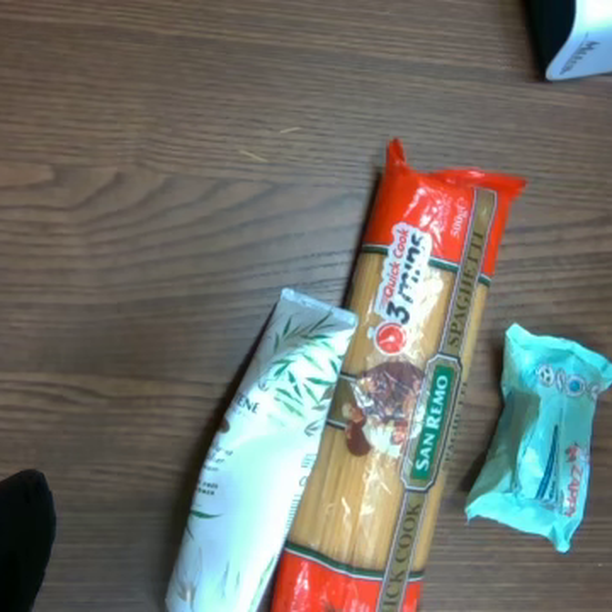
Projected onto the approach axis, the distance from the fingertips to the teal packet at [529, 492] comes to 0.162 m.
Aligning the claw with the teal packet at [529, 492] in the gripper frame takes 0.109 m to the right and 0.157 m down.
